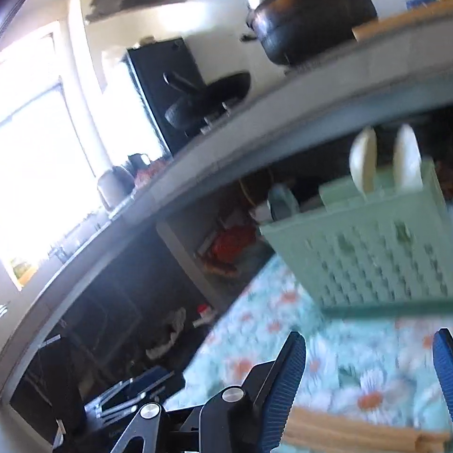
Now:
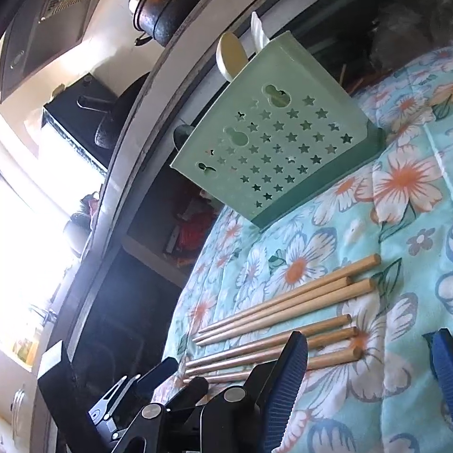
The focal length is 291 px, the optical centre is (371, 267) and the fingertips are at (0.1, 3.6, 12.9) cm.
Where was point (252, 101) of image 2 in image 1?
[376, 225]
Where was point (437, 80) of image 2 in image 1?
out of view
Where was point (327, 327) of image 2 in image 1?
out of view
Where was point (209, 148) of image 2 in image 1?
[309, 238]
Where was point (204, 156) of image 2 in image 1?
[303, 244]
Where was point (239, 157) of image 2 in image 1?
[337, 260]
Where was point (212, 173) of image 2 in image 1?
[301, 259]
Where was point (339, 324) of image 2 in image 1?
out of view
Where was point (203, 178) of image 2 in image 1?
[290, 259]
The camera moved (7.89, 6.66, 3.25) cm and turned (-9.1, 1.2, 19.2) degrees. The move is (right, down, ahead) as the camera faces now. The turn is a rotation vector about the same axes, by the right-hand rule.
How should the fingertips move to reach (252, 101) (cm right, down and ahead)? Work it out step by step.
Same point in image 1: (376, 225)
Lens distortion: too large to triangulate
Depth ≈ 19.4 cm
Right of the camera ≈ -9.6 cm
Down from the camera ≈ -13.4 cm
Offset = (right, down, depth) − fingertips = (-9.6, -13.4, 19.4) − (0.1, 3.6, 12.9) = (-9.7, -17.0, 6.5) cm
If I closed now, would that point be between the fingertips? no
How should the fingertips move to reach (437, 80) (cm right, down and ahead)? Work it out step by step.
Same point in image 1: out of view, so can't triangulate
Depth ≈ 25.2 cm
Right of the camera ≈ 6.9 cm
Down from the camera ≈ -19.4 cm
Offset = (right, down, depth) − fingertips = (6.9, -19.4, 25.2) − (0.1, 3.6, 12.9) = (6.8, -23.0, 12.3) cm
If I closed now, would that point be between the fingertips? no
